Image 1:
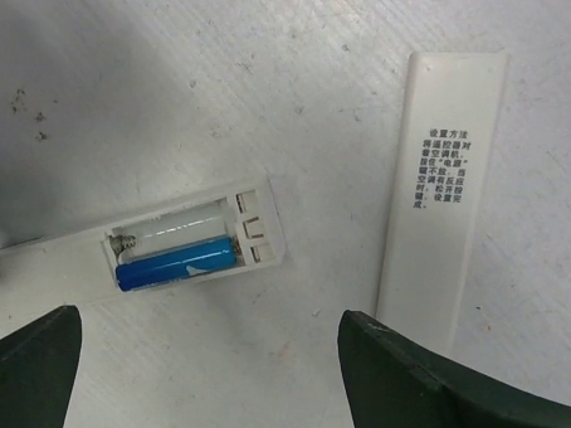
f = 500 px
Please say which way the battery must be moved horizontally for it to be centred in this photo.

right

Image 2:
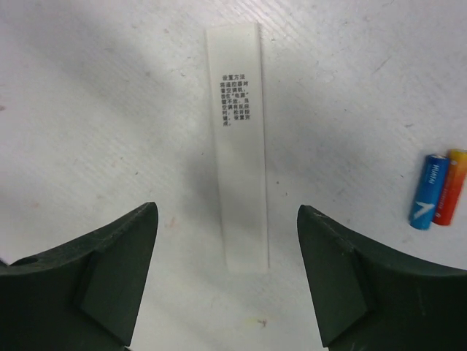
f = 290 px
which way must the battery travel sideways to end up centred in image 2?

left

